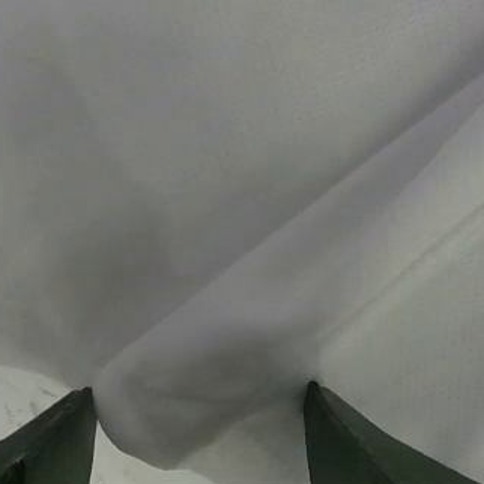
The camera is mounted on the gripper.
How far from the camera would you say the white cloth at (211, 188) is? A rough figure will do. 13 centimetres
